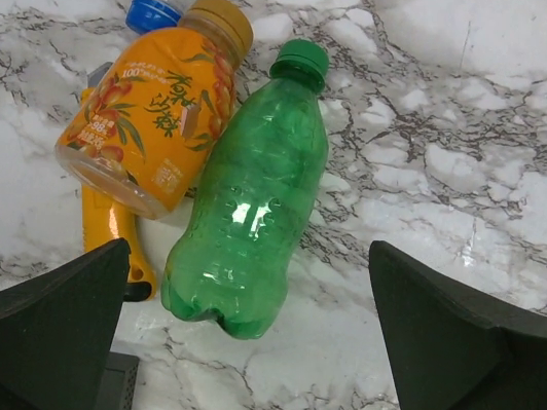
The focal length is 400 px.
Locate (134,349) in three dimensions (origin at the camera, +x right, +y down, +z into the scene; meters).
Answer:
(-0.084, 0.087, 0.242)

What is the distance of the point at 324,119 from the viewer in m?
0.246

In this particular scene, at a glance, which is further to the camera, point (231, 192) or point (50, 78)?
point (50, 78)

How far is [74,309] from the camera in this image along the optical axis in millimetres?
106

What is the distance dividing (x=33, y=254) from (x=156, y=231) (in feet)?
0.258

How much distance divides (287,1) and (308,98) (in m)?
0.079

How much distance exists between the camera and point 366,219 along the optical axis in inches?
9.58

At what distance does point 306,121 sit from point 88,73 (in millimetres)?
147

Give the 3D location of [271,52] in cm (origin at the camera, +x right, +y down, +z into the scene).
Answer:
(-0.1, -9.5, 24.9)

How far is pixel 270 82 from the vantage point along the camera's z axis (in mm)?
217

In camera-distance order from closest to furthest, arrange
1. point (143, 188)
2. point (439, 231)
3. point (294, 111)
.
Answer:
point (143, 188) → point (294, 111) → point (439, 231)

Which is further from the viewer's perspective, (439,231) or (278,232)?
(439,231)

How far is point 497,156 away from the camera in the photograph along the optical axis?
0.800 feet

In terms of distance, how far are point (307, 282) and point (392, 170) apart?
0.277 feet

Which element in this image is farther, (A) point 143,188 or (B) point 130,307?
(B) point 130,307

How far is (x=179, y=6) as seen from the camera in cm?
23.5

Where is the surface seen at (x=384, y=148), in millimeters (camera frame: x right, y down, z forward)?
(67, -34, 245)

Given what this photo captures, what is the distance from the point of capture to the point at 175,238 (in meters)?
0.244

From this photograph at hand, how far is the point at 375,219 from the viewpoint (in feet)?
0.798

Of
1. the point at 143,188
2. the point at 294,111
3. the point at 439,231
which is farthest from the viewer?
the point at 439,231

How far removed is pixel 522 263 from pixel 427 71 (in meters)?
0.129

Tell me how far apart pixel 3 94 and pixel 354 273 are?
246mm

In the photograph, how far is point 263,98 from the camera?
0.203 meters
